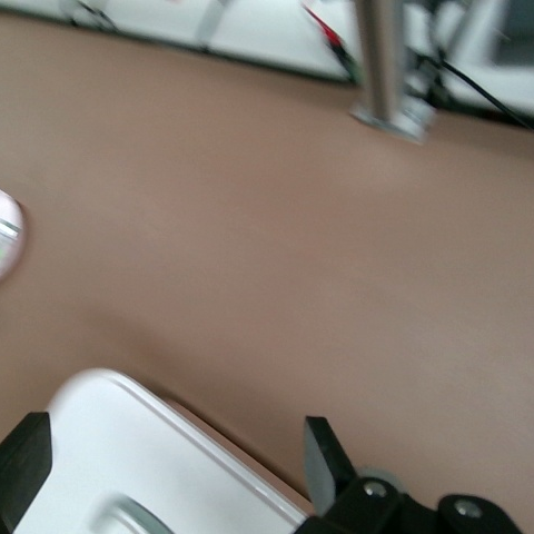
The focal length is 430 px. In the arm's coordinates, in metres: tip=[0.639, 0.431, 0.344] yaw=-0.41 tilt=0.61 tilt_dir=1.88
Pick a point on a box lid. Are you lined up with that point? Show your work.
Box lid: at (152, 468)
Going straight down, the gripper lands at: (333, 418)
Gap right in the image ≈ -0.138 m
Gap up in the image ≈ -0.040 m
Image right, in the arm's axes = (cos(yaw), sin(yaw)) = (cos(-0.41), sin(-0.41)) = (0.917, -0.399)
Image up, in the arm's axes = (-sin(yaw), cos(yaw)) = (0.399, 0.917)
Move = gap right · image right + gap up · image up = -0.138 · (0.917, -0.399) + (-0.040) · (0.399, 0.917) = (-0.143, 0.018) m
Goal = tip + move = (0.639, 0.431) + (-0.143, 0.018) = (0.496, 0.449) m
Distance to move = √((-0.143)² + 0.018²) = 0.144 m
Lined up (within 0.02 m)? 0.144 ≥ 0.02, so no
